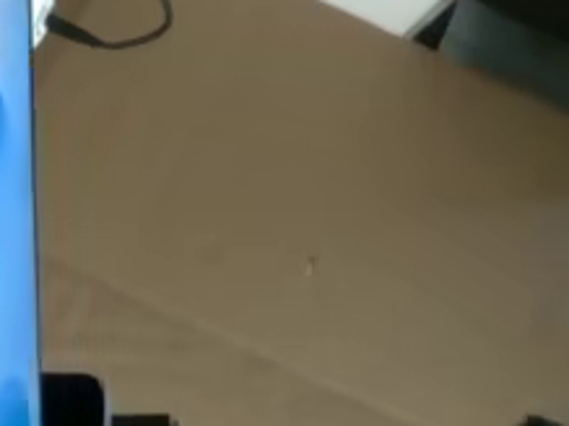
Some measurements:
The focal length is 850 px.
Guess how far the spot at pixel (40, 76) is from the lens. ~0.933 meters.
The spot at pixel (6, 22) vs the spot at pixel (531, 315), which is nearer the lens? The spot at pixel (6, 22).
Find the distance between the spot at pixel (216, 102) and the camera. ~0.963 meters.
I need to know if the spot at pixel (396, 94) is closer than 2 meters to the camera. Yes.
How far back from the lens is the spot at pixel (320, 274)? ~0.957 meters.
